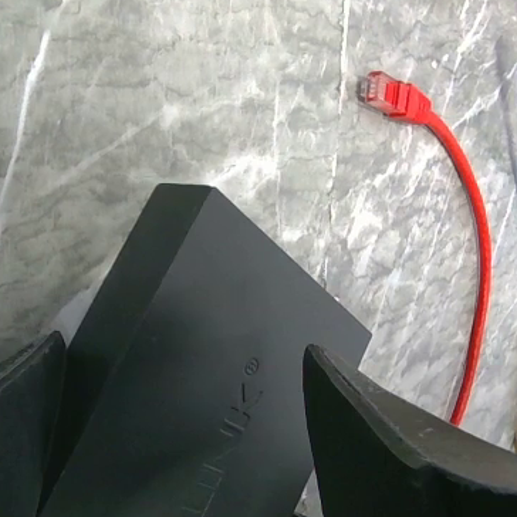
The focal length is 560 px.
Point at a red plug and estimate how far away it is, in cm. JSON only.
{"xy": [385, 94], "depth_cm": 22.3}
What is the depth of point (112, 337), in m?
0.142
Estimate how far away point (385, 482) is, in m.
0.082
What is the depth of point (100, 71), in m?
0.148
